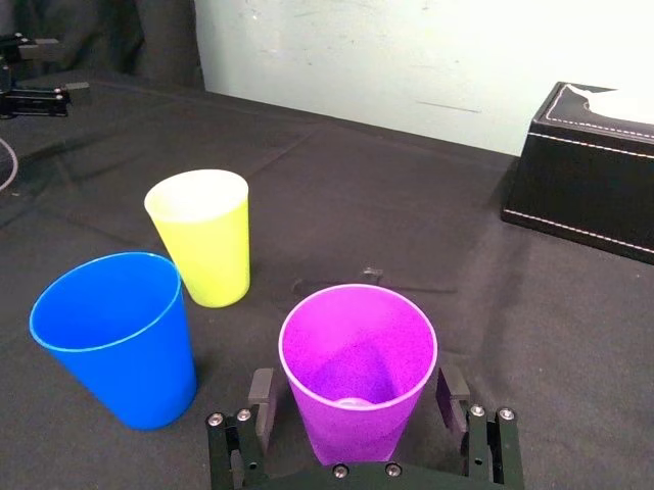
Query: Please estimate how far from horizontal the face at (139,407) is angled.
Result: 83 degrees.
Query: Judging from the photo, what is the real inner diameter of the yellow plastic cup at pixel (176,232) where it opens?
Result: 59mm.
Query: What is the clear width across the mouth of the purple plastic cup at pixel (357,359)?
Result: 60mm.
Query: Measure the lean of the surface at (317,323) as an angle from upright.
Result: 5 degrees.
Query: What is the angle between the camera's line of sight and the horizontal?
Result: 38 degrees.
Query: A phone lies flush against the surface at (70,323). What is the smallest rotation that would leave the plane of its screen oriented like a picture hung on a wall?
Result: 4 degrees.
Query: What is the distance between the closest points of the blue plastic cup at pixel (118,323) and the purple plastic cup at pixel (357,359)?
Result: 50mm.
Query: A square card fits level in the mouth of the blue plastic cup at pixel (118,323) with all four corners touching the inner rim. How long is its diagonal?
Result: 61mm.
